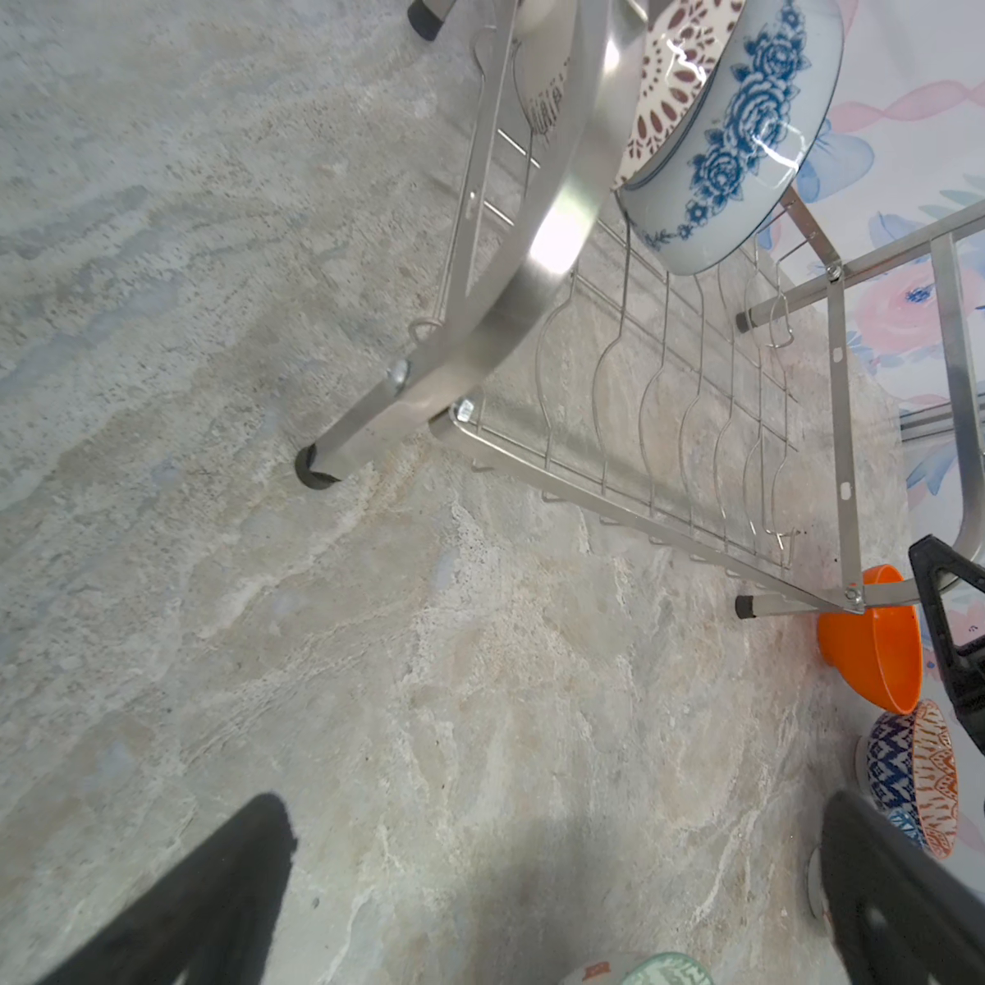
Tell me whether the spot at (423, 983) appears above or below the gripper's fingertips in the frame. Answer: below
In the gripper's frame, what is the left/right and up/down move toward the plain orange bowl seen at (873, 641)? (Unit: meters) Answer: right 0.239, down 0.189
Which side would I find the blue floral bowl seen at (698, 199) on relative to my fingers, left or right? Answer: right
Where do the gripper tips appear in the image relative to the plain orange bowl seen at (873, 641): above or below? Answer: below
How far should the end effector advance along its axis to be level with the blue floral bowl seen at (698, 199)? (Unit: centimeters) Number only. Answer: 20.3
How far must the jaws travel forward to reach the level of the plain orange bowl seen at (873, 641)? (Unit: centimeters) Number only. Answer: 26.6
